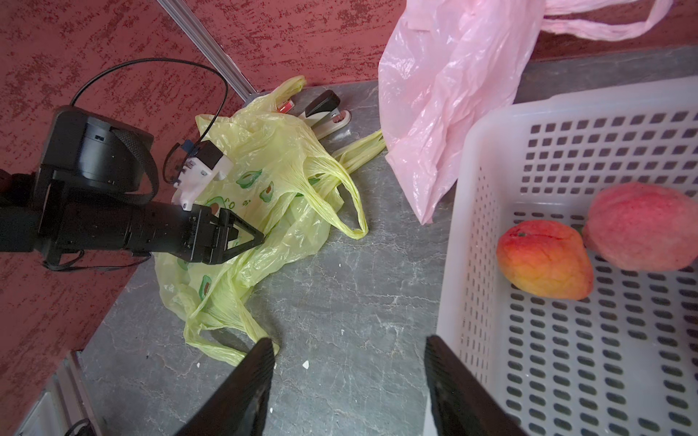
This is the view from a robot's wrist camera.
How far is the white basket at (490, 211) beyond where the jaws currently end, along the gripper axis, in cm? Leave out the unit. 15.7
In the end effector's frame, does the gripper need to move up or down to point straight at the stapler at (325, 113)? up
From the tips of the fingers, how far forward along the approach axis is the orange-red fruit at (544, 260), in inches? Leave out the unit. 3.7
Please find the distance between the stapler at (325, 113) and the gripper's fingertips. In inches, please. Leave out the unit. 16.7
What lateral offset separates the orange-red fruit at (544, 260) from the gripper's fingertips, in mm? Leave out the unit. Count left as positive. -154
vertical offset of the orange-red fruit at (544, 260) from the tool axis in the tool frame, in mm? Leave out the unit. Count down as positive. 27
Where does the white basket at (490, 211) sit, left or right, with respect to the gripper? right
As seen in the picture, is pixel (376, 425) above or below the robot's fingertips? below
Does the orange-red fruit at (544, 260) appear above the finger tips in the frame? yes
